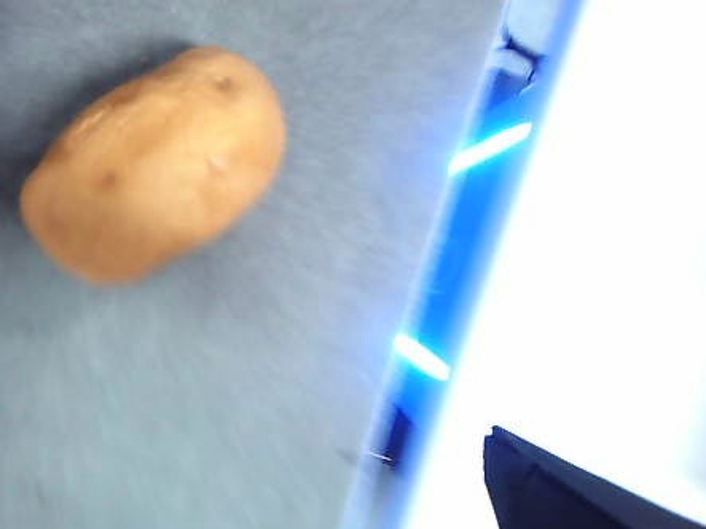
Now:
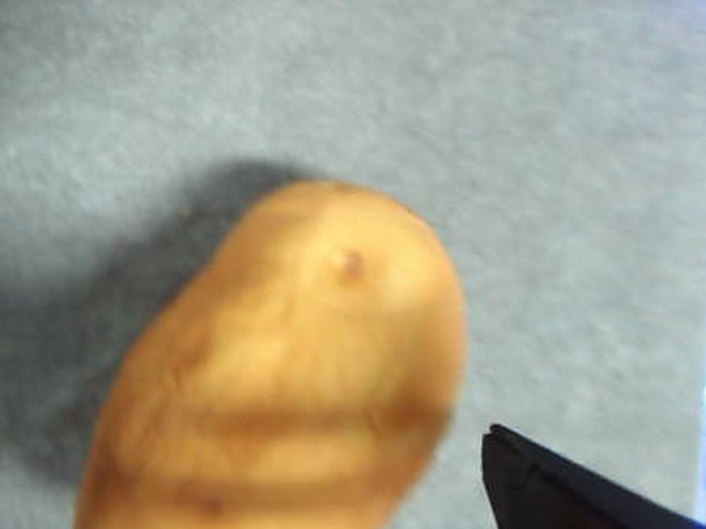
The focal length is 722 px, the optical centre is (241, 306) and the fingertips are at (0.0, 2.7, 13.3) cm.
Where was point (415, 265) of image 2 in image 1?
[259, 96]
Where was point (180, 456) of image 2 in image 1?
[102, 144]
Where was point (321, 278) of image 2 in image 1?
[206, 80]
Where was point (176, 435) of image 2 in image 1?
[103, 133]
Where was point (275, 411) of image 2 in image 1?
[161, 134]
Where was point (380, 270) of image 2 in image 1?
[239, 89]
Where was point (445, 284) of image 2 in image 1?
[274, 111]
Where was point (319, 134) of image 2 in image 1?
[235, 41]
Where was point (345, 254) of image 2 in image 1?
[223, 77]
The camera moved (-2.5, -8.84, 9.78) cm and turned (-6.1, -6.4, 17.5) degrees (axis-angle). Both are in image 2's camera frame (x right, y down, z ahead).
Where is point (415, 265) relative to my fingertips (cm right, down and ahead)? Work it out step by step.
Same point in image 1: (259, 96)
Lens distortion: small
Without the rotation = (259, 96) rotated by (6.1, 6.4, -17.5) degrees = (262, 2)
Disparity in y = 2 - 265 = -263 px
Pixels from centre = 2 - 306 = -304 px
Depth = (focal length * move down - pixels from centre * move ahead) / disparity = (722 * (-8.84) - (-304) * 9.78) / (-263) = (-6382.48 - (-2973.12)) / (-263) = -3409.36 / (-263) = 13.0 cm
Right of the camera = (x - centre x) * depth / focal length = (415 - 241) * 13.0 / 722 = 3.1 cm
Down from the camera = (y - centre y) * depth / focal length = (265 - 306) * 13.0 / 722 = -0.7 cm
From the fingertips = (right, down, depth) - fingertips = (3.1, -0.7, 13.0) - (0.0, 2.7, 13.3) = (3.1, -3.4, -0.3) cm
Is that point where the fingertips would close? no
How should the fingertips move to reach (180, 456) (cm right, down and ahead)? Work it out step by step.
Same point in image 1: (102, 144)
Lens distortion: small
Without the rotation = (102, 144) rotated by (6.1, 6.4, -17.5) degrees = (126, 104)
Disparity in y = 104 - 456 = -352 px
Pixels from centre = 104 - 306 = -202 px
Depth = (focal length * move down - pixels from centre * move ahead) / disparity = (722 * (-8.84) - (-202) * 9.78) / (-352) = (-6382.48 - (-1975.56)) / (-352) = -4406.92 / (-352) = 12.5 cm
Right of the camera = (x - centre x) * depth / focal length = (180 - 241) * 12.5 / 722 = -1.1 cm
Down from the camera = (y - centre y) * depth / focal length = (456 - 306) * 12.5 / 722 = 2.6 cm
From the fingertips = (right, down, depth) - fingertips = (-1.1, 2.6, 12.5) - (0.0, 2.7, 13.3) = (-1.1, -0.1, -0.8) cm
Is that point where the fingertips would close? yes
